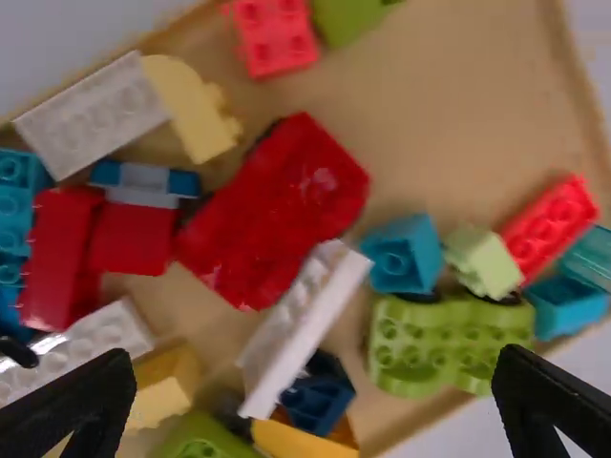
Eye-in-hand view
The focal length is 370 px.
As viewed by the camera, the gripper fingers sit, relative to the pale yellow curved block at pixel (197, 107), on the right.
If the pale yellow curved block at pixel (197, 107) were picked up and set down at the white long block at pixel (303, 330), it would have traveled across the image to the right.
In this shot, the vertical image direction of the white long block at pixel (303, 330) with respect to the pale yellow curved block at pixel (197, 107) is down.
